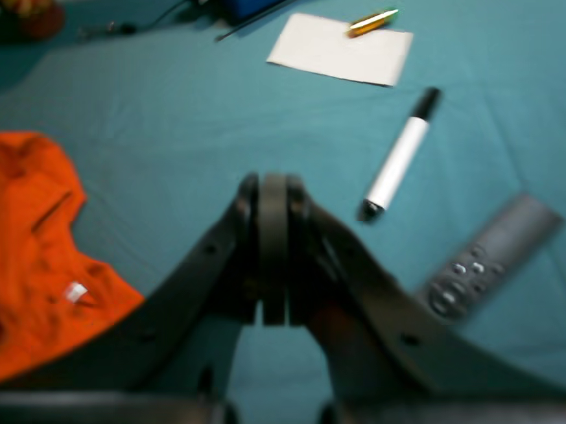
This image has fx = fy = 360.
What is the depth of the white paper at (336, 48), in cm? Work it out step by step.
Actual size ≈ 14.0 cm
Opposite edges: (279, 38), (404, 60)
Size in the image = sqrt((404 - 279)^2 + (60 - 38)^2) = 127 px
Distance = focal length * actual size / size in the image = 360 * 14.0 / 127 = 39.7 cm
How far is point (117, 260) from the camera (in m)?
0.304
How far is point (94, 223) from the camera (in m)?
0.320
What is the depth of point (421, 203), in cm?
30.8
